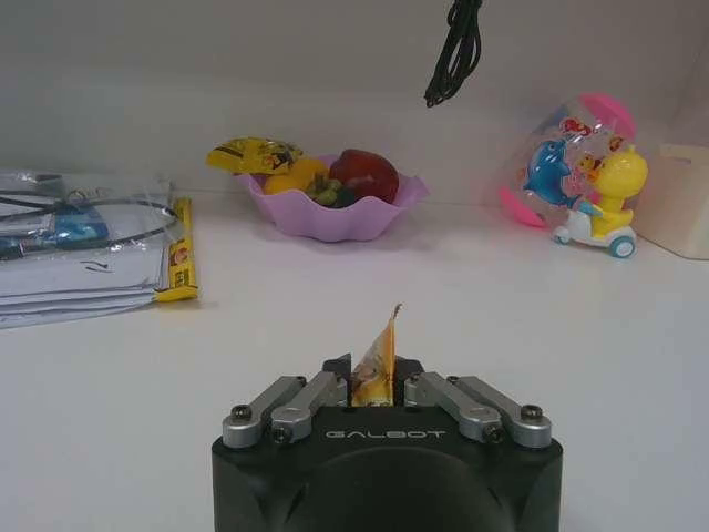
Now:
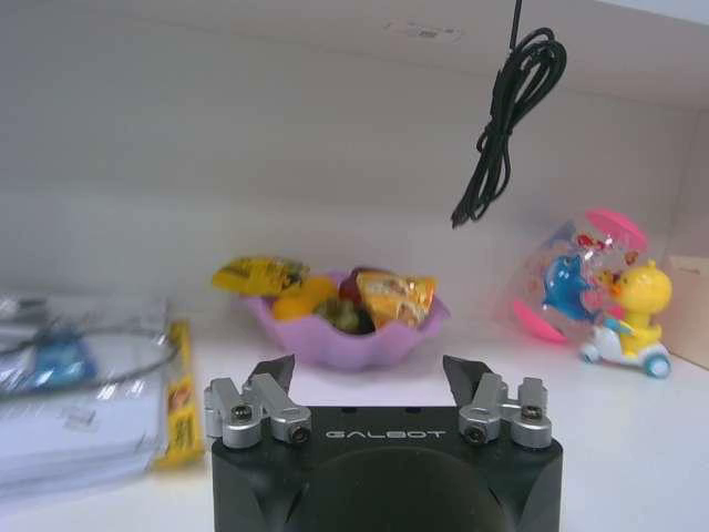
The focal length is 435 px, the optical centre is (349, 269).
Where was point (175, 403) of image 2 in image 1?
[175, 259]
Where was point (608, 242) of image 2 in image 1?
[597, 127]
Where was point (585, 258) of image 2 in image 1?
[570, 144]
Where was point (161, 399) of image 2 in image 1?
[163, 253]
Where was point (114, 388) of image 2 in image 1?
[124, 244]
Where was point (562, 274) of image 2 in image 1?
[546, 159]
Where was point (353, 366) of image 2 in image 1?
[335, 237]
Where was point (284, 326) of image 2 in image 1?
[271, 199]
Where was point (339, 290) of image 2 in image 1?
[329, 171]
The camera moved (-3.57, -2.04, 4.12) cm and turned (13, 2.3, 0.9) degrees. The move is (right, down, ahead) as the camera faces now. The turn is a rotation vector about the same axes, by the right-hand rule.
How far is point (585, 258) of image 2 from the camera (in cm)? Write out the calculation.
In image 1: (570, 144)
Lens distortion: small
With the camera's turn undone = (570, 144) rotated by (-13, -2.3, -0.9) degrees = (539, 244)
Disparity in x = 539 − 585 = -46 px
Pixels from centre = 539 − 349 = 190 px
Depth = (focal length × move right − pixels from centre × move ahead) / disparity = (435 × (-3.57) − 190 × 4.12) / (-46) = (-1552.95 − 782.8) / (-46) = -2335.75 / (-46) = 50.8 cm
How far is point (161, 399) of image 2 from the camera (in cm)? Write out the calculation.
In image 1: (163, 253)
Lens distortion: small
With the camera's turn undone = (163, 253) rotated by (-13, -2.3, -0.9) degrees = (139, 357)
Disparity in y = 357 − 399 = -42 px
Pixels from centre = 357 − 269 = 88 px
Depth = (focal length × move down − pixels from centre × move ahead) / disparity = (435 × (-2.04) − 88 × 4.12) / (-42) = (-887.4 − 362.56) / (-42) = -1249.96 / (-42) = 29.8 cm
